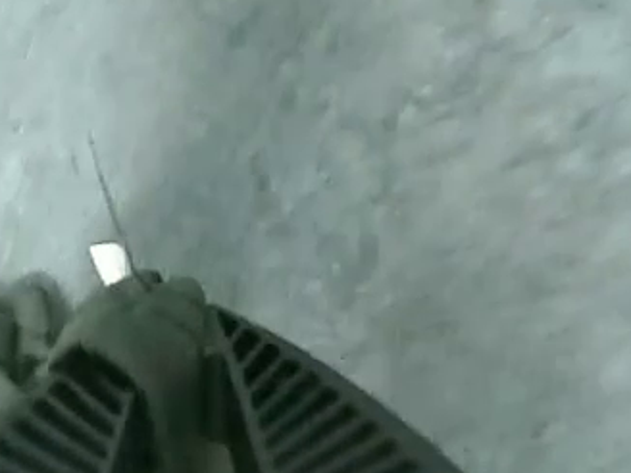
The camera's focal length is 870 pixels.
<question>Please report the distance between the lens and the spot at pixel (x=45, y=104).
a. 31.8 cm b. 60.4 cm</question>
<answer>a. 31.8 cm</answer>
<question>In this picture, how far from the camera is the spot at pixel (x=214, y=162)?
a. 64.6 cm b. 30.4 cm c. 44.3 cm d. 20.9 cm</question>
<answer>b. 30.4 cm</answer>
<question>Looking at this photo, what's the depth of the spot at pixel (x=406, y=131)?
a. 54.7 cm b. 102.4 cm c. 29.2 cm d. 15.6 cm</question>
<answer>c. 29.2 cm</answer>
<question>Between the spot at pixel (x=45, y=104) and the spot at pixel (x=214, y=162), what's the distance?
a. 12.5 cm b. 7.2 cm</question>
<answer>b. 7.2 cm</answer>
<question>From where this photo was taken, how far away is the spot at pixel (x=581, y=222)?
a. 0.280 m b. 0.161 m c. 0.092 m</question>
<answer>a. 0.280 m</answer>
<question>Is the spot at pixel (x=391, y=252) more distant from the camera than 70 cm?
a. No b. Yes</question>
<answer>a. No</answer>
